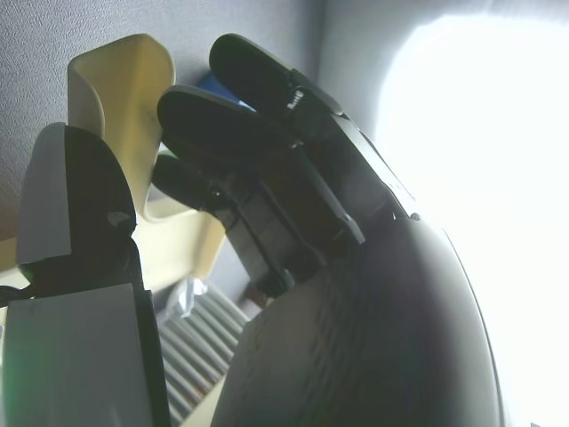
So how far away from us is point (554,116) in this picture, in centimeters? 21.1 centimeters
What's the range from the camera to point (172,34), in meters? 0.160 meters
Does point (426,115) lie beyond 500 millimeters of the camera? No
